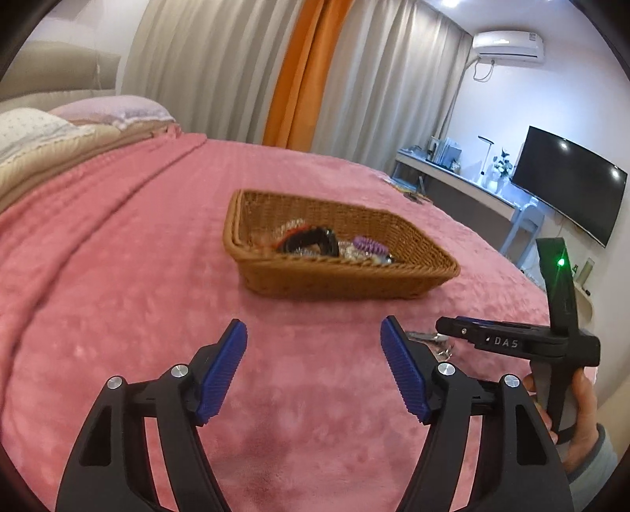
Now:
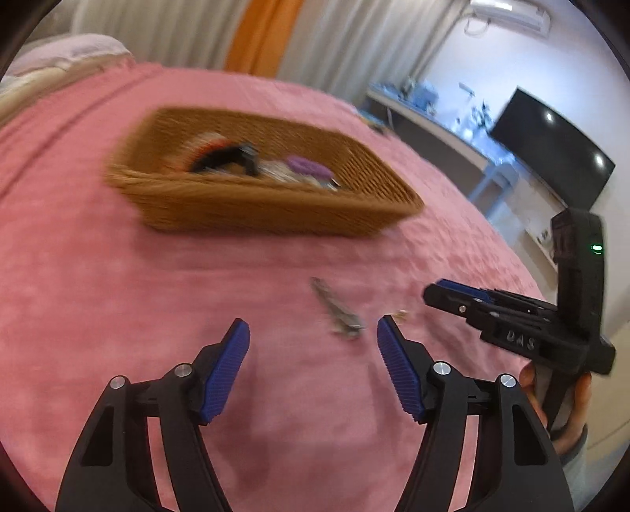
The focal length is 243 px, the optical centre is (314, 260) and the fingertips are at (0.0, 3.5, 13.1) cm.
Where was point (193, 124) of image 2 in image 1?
[267, 205]
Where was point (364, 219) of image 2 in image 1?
[416, 284]
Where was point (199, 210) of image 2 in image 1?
[297, 280]
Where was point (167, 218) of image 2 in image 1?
[272, 285]
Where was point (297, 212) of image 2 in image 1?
[370, 283]
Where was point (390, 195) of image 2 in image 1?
[433, 262]
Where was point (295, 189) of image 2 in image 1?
[367, 265]
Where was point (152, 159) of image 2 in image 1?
[246, 236]
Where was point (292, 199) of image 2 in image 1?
[367, 274]
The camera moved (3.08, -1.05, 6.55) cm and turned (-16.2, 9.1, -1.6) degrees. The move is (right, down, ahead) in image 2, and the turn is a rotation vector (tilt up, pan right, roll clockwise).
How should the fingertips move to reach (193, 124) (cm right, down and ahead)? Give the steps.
Match in image 1: (267, 205)
Lens distortion: too large to triangulate
Estimated depth: about 22.8 cm
Right of the camera: about -14.3 cm
Down from the camera: about -16.2 cm
From the fingertips = (right, down, depth) - fingertips = (-14.3, -16.2, 22.8) - (0.0, 3.5, 13.1) = (-14.3, -19.7, 9.7) cm
Would the fingertips close on that exact spot? no
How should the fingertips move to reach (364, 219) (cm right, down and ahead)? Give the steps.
Match in image 1: (416, 284)
Lens distortion: too large to triangulate
Estimated depth: about 21.5 cm
Right of the camera = (x - centre x) * depth / focal length = (364 - 314) * 21.5 / 243 = 4.4 cm
Down from the camera = (y - centre y) * depth / focal length = (219 - 260) * 21.5 / 243 = -3.6 cm
From the fingertips = (right, down, depth) - fingertips = (4.4, -3.6, 21.5) - (0.0, 3.5, 13.1) = (4.4, -7.1, 8.4) cm
Would the fingertips close on that exact spot? no
